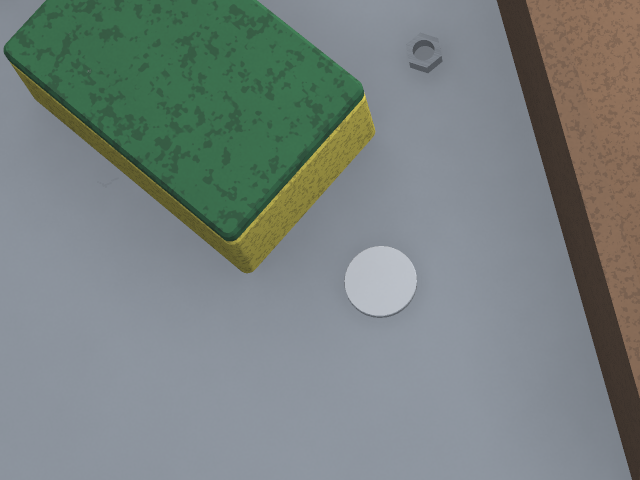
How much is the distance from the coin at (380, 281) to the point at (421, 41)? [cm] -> Approx. 7.3cm.
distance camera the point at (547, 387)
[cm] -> Approx. 68.0cm.
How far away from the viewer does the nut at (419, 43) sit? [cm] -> Approx. 71.0cm.
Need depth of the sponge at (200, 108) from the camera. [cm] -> Approx. 67.3cm.
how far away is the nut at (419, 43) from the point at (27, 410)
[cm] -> Approx. 15.5cm.
